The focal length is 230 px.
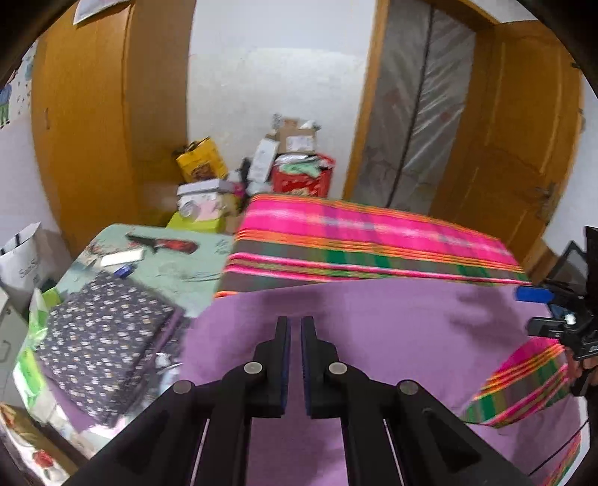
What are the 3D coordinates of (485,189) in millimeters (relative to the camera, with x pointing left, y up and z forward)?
(-1086, 421, 936)

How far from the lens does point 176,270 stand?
46.6 centimetres

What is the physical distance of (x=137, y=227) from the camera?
566mm

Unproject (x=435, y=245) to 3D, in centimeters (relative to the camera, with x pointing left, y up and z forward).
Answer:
(-30.2, 3.8, 43.5)

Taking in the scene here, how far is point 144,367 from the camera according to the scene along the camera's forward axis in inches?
11.02

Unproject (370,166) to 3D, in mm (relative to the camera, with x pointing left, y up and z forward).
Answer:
(-523, 682, 1472)

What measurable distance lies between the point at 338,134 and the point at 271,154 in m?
0.40

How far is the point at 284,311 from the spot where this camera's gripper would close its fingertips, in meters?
0.14

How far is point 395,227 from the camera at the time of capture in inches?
18.10

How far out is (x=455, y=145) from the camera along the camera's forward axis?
1225 millimetres

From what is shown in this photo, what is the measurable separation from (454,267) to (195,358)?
470 millimetres

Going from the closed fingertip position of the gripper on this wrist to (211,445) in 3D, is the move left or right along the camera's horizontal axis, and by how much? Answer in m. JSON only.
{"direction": "left", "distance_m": 0.023}

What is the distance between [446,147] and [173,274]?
1.85m

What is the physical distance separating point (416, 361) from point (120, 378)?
407 mm

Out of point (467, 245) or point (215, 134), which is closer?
point (467, 245)

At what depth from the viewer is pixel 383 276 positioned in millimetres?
344

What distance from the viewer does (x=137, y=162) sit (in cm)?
69.9

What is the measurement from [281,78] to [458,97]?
4.156ft

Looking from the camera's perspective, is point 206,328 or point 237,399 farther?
point 206,328

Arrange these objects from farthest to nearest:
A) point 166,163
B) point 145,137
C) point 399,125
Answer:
point 399,125, point 166,163, point 145,137

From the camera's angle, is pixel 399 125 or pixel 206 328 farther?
pixel 399 125

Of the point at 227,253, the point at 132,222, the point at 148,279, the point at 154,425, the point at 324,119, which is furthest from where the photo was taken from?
the point at 324,119

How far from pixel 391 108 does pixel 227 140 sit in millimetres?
1066

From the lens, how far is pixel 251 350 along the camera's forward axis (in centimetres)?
22.4

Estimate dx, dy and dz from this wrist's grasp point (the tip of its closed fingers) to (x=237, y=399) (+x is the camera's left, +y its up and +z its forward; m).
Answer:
(0.019, -0.009, -0.068)

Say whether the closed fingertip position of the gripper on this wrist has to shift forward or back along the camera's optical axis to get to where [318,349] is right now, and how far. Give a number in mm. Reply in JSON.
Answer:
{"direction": "back", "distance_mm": 39}

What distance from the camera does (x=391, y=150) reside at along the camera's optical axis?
137.5 cm
